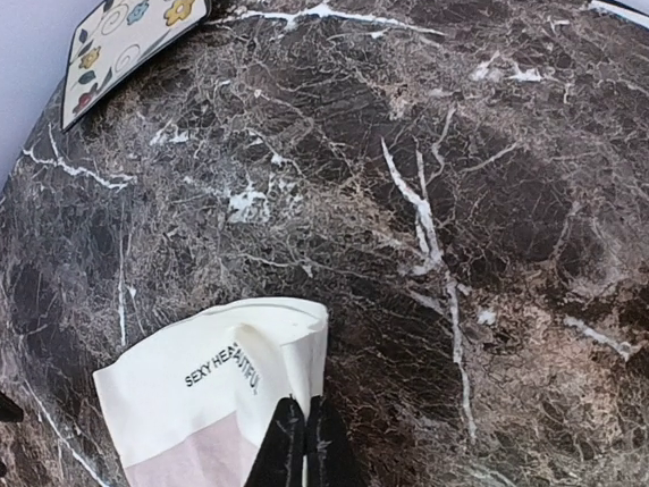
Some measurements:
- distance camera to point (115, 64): 0.338 m
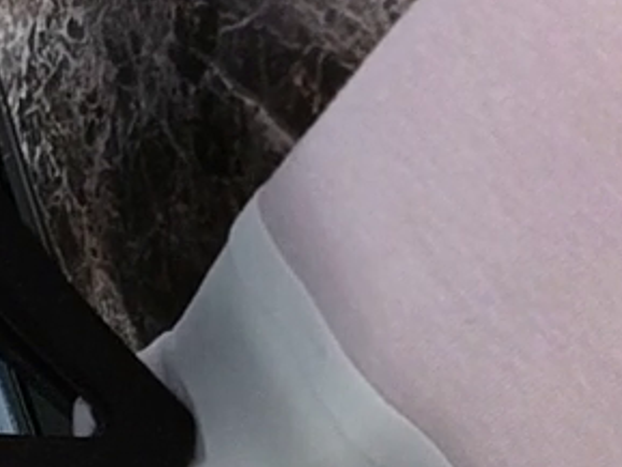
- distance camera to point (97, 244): 0.143 m
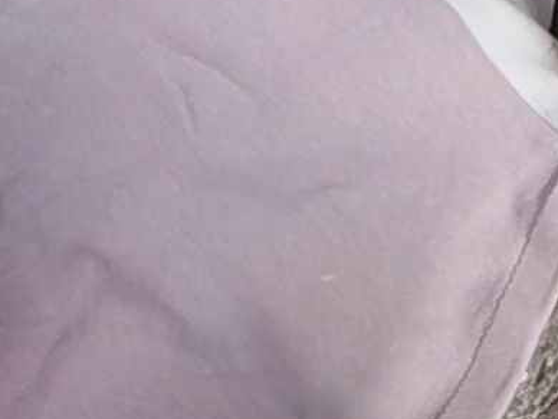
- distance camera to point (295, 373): 0.105 m
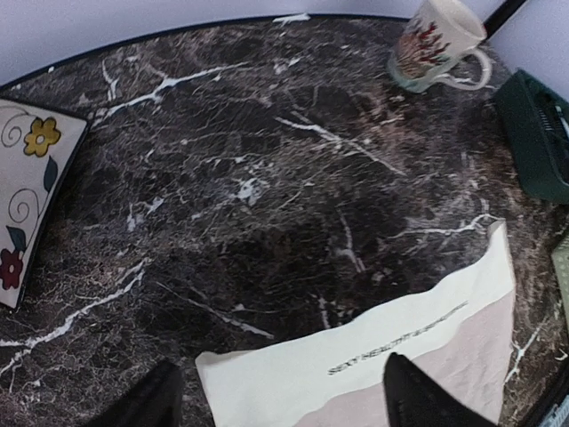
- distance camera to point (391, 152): 0.354 m
